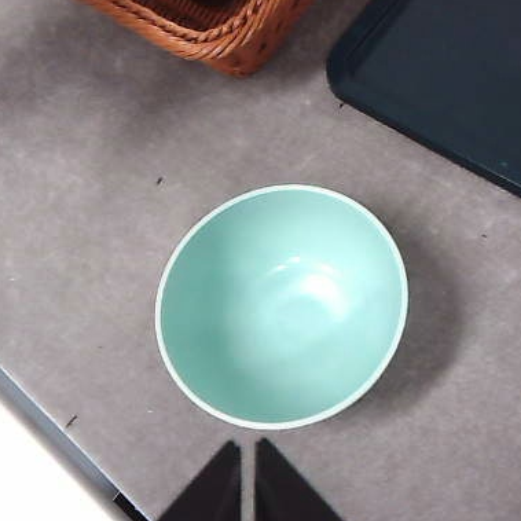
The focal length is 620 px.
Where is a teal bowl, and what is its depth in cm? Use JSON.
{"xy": [282, 304], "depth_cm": 34.4}
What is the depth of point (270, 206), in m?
0.32
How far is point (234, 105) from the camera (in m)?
0.40
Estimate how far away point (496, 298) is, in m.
0.32
